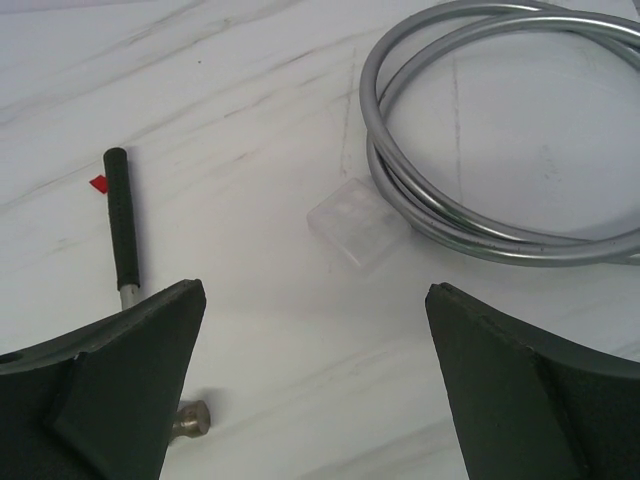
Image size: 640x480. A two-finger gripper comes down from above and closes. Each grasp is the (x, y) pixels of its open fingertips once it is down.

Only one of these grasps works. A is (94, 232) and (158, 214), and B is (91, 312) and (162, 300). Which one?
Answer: A

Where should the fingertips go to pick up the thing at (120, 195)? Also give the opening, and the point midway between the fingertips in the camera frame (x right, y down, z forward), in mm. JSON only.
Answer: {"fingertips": [[103, 229], [150, 212]], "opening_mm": 40, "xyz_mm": [-156, -17, 311]}

